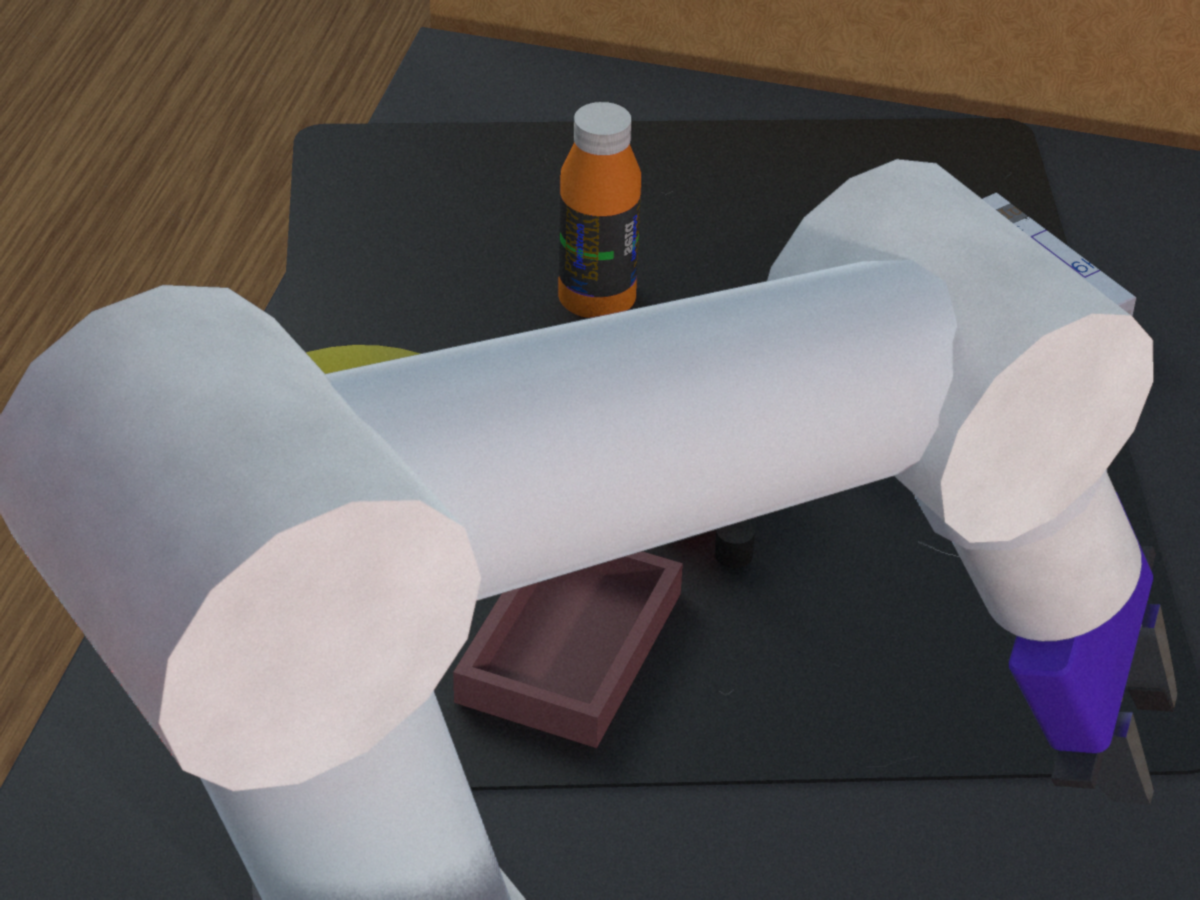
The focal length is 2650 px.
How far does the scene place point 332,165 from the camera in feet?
5.11

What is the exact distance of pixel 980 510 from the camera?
887mm

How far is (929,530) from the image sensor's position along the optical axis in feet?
4.39

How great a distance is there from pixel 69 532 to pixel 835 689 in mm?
637

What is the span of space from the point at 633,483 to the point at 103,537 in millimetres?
165

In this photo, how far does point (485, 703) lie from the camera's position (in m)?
1.23

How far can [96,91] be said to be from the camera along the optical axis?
3126 mm

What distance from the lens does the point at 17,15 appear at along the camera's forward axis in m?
3.24

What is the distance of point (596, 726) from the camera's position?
121.3 centimetres

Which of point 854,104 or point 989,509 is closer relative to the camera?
point 989,509

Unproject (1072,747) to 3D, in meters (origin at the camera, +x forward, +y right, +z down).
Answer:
(1.022, 0.182, 0.115)

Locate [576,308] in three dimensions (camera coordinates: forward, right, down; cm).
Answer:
(145.7, -1.3, -7.8)

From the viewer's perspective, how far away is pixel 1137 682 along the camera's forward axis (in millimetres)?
1091

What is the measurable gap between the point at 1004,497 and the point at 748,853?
340 millimetres

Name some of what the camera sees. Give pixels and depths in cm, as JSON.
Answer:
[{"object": "bottle", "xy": [599, 214], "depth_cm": 141.0}]

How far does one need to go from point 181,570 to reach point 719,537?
2.237 feet

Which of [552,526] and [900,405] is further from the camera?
[900,405]

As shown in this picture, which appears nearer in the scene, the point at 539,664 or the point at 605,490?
the point at 605,490
